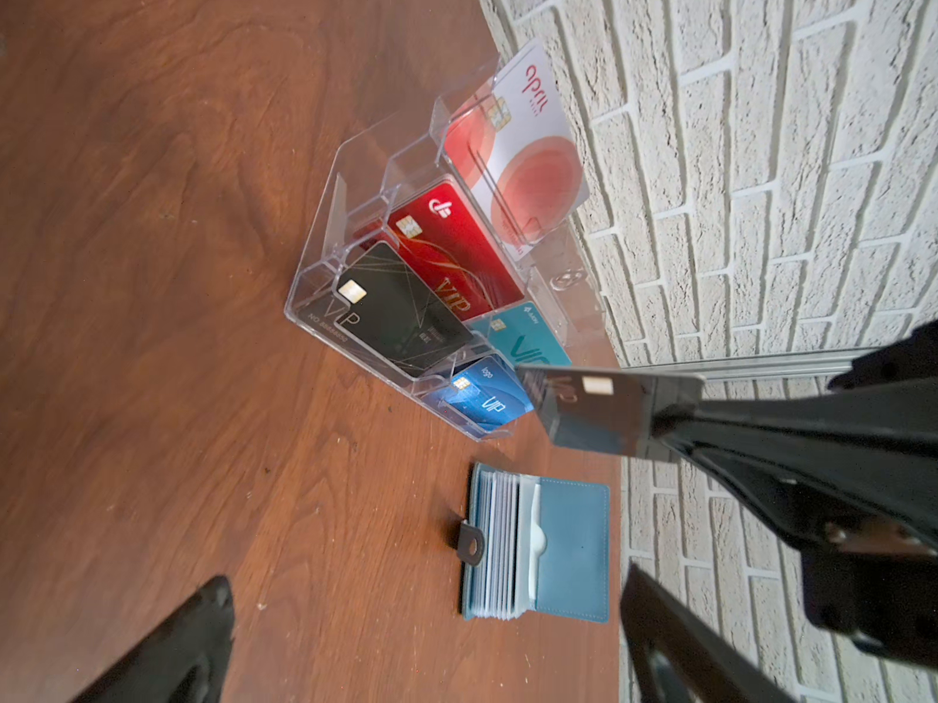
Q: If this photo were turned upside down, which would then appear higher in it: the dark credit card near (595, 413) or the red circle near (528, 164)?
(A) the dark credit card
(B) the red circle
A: A
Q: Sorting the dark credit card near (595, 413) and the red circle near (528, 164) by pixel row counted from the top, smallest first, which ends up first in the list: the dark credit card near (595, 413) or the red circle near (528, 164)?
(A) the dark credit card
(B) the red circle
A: B
